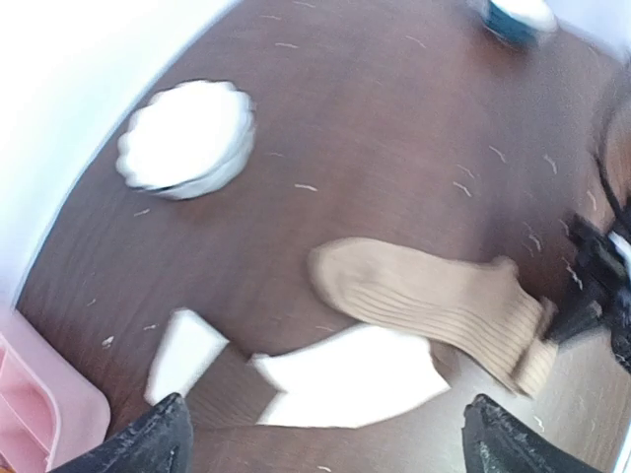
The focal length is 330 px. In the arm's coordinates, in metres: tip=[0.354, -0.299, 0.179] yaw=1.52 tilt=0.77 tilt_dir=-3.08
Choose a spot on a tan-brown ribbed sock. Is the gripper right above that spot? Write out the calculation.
Tan-brown ribbed sock: at (474, 307)
Going straight down, the gripper lands at: (348, 383)
Gap right in the picture ≈ 0.111 m
Gap up in the picture ≈ 0.059 m
Picture right, in the arm's axes = (cos(yaw), sin(yaw)) = (cos(1.52), sin(1.52)) = (0.051, 0.999)
Picture up, in the arm's axes = (-sin(yaw), cos(yaw)) = (-0.999, 0.051)
Move = gap right × picture right + gap up × picture up = 0.111 × (0.051, 0.999) + 0.059 × (-0.999, 0.051) = (-0.053, 0.114) m
Target = tip + move = (0.354, -0.299) + (-0.053, 0.114) = (0.301, -0.185) m
Length of the move = √((-0.053)² + 0.114²) = 0.126 m
Lined up (within 0.02 m)? 0.126 ≥ 0.02, so no
